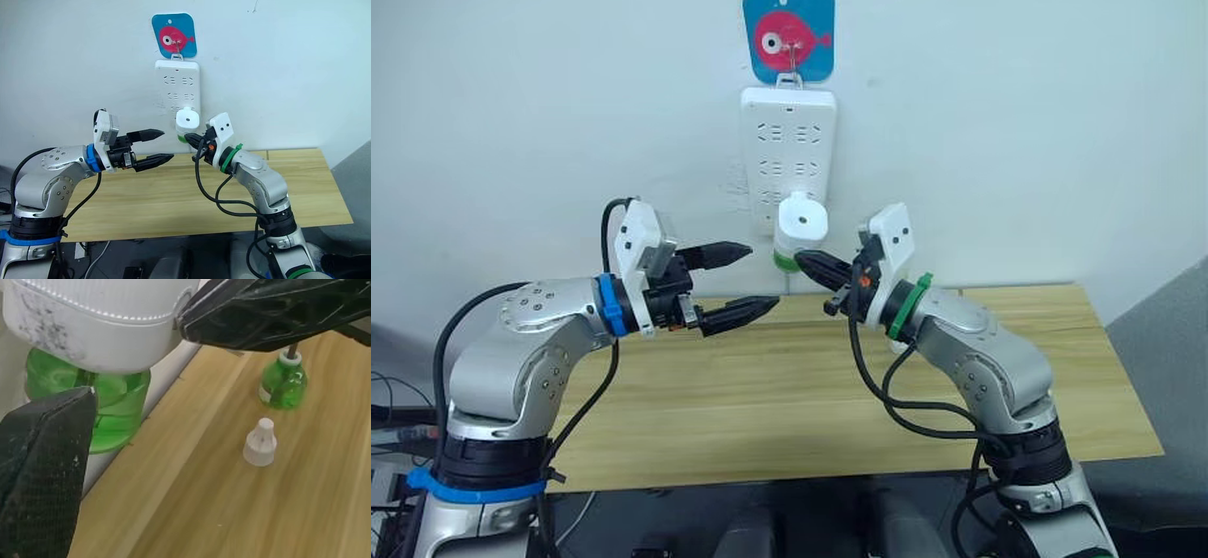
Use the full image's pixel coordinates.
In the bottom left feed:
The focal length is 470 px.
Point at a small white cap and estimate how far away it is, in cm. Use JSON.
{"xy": [261, 440], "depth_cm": 37.6}
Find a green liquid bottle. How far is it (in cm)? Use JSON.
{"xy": [96, 400], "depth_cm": 10.1}
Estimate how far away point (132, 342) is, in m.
0.12
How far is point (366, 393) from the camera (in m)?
0.47
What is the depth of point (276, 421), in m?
0.43
